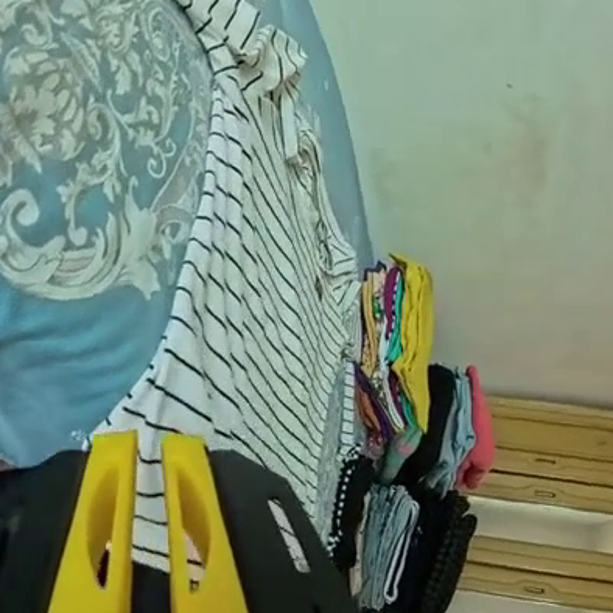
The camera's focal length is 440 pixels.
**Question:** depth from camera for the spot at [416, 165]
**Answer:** ~1.913 meters.

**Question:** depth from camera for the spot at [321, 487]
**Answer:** ~1.255 meters.

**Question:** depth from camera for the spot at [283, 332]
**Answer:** ~0.866 meters.

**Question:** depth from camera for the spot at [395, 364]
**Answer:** ~1.639 meters.

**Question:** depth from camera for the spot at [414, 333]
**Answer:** ~1.696 meters.

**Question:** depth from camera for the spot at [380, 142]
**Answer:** ~1.844 meters.

